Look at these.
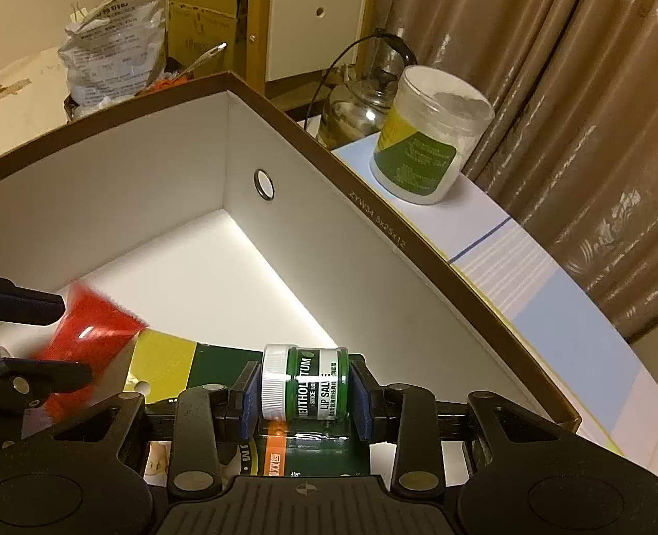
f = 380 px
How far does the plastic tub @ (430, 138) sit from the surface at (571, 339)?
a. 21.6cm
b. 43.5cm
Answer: a.
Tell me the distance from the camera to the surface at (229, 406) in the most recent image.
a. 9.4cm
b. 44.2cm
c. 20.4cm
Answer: a.
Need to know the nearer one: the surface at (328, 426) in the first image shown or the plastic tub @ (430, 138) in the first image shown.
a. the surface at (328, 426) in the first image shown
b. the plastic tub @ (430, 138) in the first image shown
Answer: a.
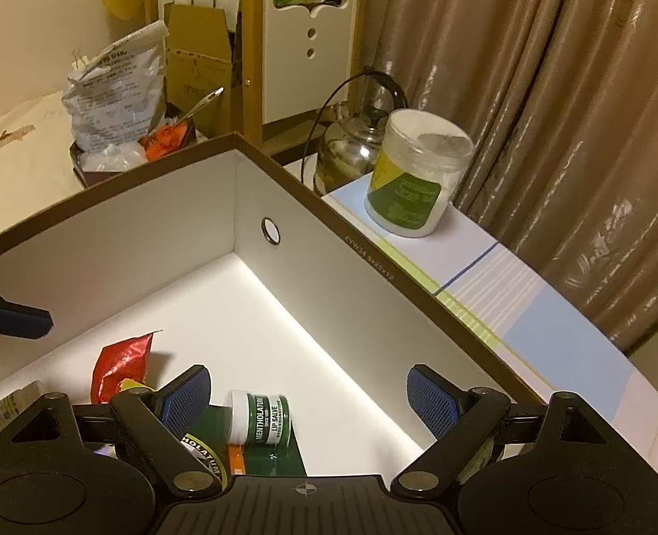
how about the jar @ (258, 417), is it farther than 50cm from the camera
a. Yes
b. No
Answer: b.
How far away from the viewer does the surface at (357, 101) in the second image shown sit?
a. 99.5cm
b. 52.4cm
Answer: a.
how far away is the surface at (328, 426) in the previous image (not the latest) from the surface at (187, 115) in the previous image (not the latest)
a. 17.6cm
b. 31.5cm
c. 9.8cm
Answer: a.
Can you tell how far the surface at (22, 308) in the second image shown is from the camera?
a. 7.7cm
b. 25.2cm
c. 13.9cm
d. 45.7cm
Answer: c.
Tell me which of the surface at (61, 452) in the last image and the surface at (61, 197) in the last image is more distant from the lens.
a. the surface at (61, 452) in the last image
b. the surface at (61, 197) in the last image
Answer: b.
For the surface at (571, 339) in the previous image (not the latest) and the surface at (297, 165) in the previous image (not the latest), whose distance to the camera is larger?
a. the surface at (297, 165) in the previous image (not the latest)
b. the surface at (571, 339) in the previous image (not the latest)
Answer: b.
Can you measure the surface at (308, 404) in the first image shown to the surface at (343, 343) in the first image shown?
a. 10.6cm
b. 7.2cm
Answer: a.
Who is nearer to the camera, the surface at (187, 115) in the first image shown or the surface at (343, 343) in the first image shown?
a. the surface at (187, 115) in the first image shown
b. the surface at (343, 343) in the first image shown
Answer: a.
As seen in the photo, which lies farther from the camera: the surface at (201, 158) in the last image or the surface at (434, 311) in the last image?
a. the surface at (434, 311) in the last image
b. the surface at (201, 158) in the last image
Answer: b.
